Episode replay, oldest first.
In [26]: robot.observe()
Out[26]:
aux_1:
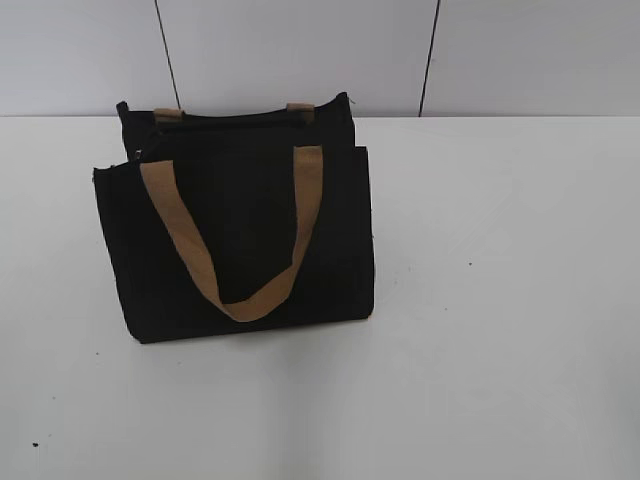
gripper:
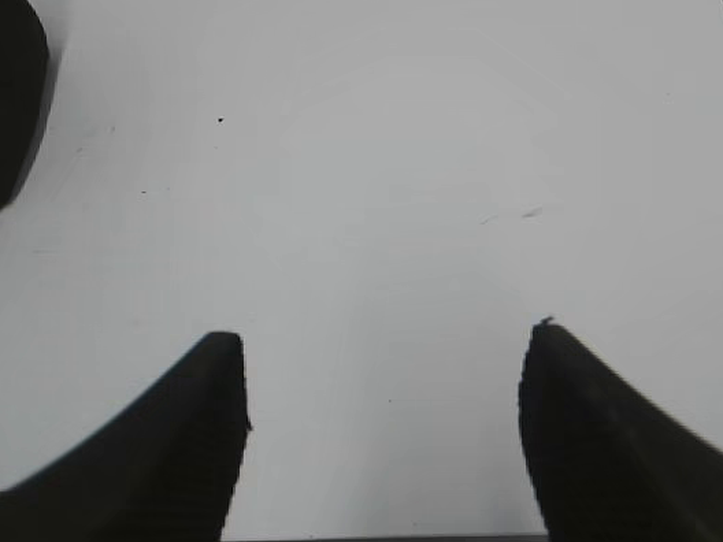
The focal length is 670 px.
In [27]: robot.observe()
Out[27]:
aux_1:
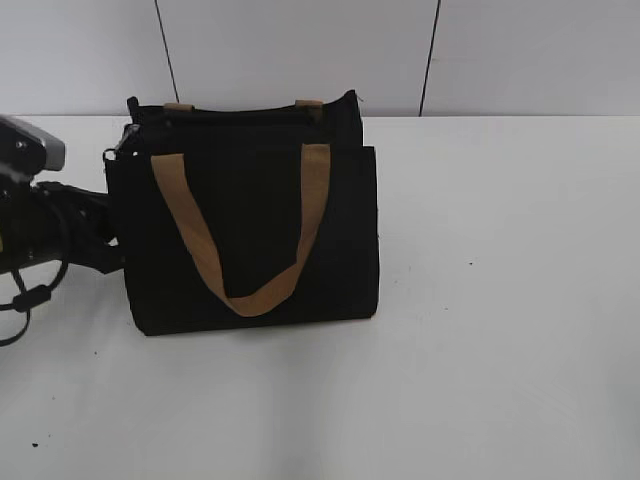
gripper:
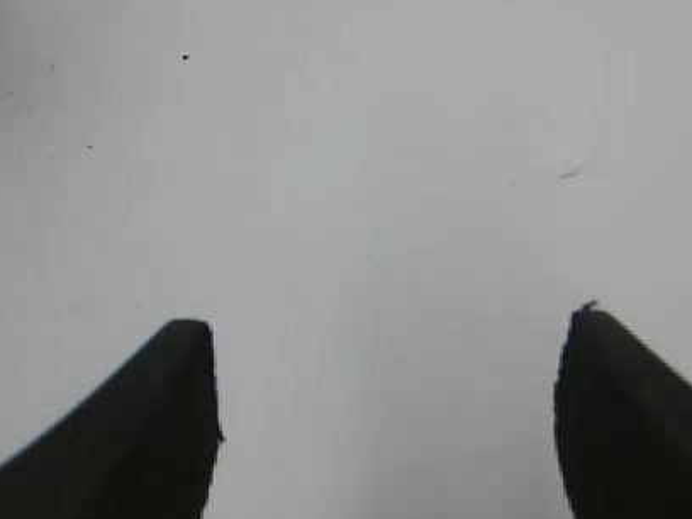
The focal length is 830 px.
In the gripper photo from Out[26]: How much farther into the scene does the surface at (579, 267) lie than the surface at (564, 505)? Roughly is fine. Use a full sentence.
The camera's distance to the surface at (579, 267) is greater than its distance to the surface at (564, 505) by 0.28 m.
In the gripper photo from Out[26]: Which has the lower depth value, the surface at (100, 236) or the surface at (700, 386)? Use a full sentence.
Of the surface at (100, 236) and the surface at (700, 386), the shallower in depth is the surface at (700, 386).
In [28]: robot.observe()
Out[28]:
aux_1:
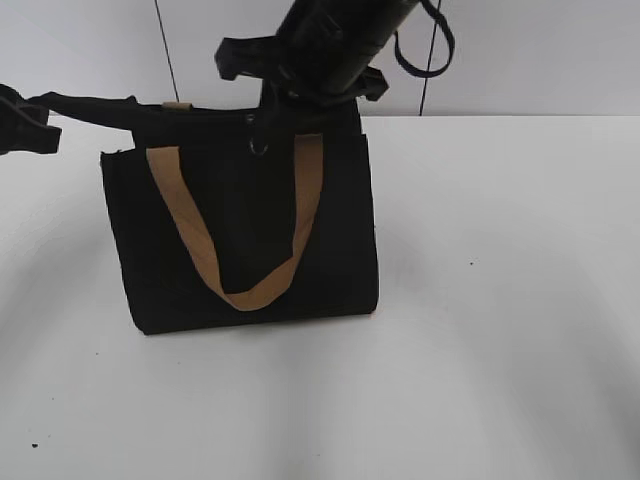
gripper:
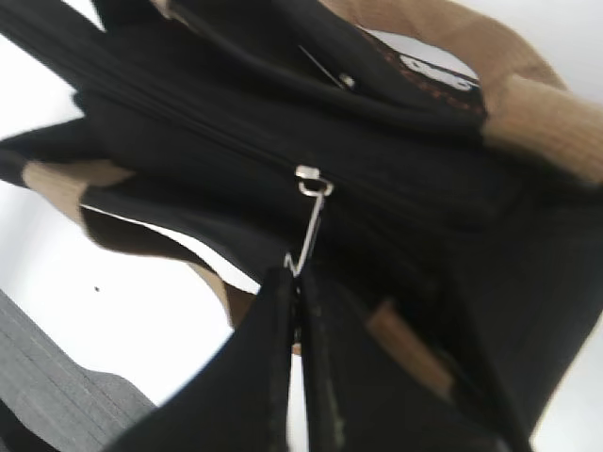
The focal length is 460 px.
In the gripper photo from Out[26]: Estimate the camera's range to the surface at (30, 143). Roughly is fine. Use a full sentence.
Along the camera's viewing axis, the surface at (30, 143) is 0.45 m out.
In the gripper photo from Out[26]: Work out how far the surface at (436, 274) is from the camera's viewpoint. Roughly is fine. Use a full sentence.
The camera sees the surface at (436, 274) at a depth of 0.38 m.
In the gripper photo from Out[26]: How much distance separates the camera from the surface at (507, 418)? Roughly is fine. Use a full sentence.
Relative to the camera, the surface at (507, 418) sits at a depth of 0.34 m.
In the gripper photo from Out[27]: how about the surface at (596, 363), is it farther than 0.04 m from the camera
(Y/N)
Y
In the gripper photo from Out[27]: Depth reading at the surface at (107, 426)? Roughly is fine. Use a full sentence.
The camera sees the surface at (107, 426) at a depth of 0.09 m.
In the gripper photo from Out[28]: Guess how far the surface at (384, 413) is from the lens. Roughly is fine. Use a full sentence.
The camera is separated from the surface at (384, 413) by 0.06 m.
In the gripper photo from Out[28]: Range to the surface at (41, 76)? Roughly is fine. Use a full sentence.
Relative to the camera, the surface at (41, 76) sits at a depth of 0.41 m.
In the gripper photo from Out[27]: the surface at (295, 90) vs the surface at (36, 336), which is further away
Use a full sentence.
Between the surface at (295, 90) and the surface at (36, 336), the more distant from the lens is the surface at (295, 90).
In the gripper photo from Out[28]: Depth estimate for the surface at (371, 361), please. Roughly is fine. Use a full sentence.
The range from the camera to the surface at (371, 361) is 0.08 m.
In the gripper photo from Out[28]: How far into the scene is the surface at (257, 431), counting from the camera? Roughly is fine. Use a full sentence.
The distance between the camera and the surface at (257, 431) comes out to 0.06 m.
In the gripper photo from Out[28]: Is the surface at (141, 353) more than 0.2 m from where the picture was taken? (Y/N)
Y
